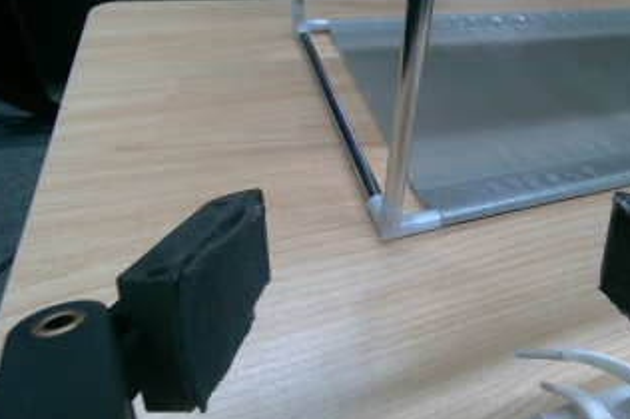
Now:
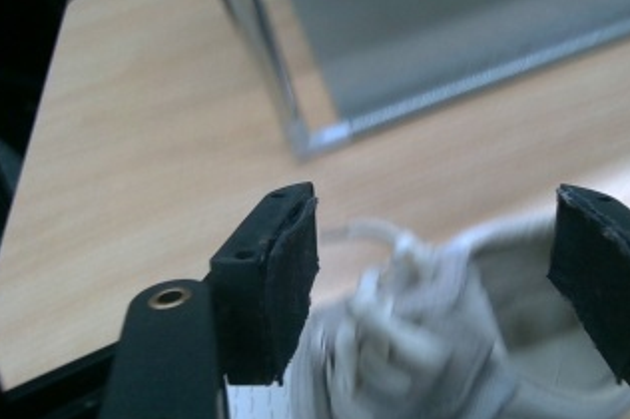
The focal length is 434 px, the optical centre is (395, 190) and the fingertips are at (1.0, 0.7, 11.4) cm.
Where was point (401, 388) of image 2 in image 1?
out of view
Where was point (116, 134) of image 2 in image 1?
[160, 169]
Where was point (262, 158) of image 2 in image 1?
[338, 228]
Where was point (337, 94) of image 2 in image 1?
[417, 177]
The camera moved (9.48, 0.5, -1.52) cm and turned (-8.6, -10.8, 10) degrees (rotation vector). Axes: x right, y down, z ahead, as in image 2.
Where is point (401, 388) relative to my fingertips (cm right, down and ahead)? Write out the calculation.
Match in image 1: out of view, so can't triangulate
Depth by eye ≈ 13.6 cm
Right of the camera = (x - centre x) * depth / focal length = (401 - 395) * 13.6 / 434 = 0.2 cm
Down from the camera = (y - centre y) * depth / focal length = (388 - 190) * 13.6 / 434 = 6.2 cm
Offset = (right, down, depth) - fingertips = (0.2, 6.2, 13.6) - (1.0, 0.7, 11.4) = (-0.8, 5.5, 2.2) cm
Would the fingertips close on that exact spot? no
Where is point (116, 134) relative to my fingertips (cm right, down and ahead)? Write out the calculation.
Match in image 1: (160, 169)
Lens distortion: small
Corrected for the turn = (160, 169) rotated by (8.6, 10.8, -10) degrees = (249, 139)
Parallax in x = 249 - 116 = 133 px
Pixels from centre = 249 - 395 = -146 px
Depth = (focal length * move right - pixels from centre * move ahead) / parallax = (434 * 9.48 - (-146) * (-1.52)) / 133 = (4114.32 - 221.92) / 133 = 3892.4 / 133 = 29.3 cm
Right of the camera = (x - centre x) * depth / focal length = (116 - 395) * 29.3 / 434 = -18.8 cm
Down from the camera = (y - centre y) * depth / focal length = (134 - 190) * 29.3 / 434 = -3.8 cm
Offset = (right, down, depth) - fingertips = (-18.8, -3.8, 29.3) - (1.0, 0.7, 11.4) = (-19.8, -4.5, 17.9) cm
Would the fingertips close on that exact spot? no
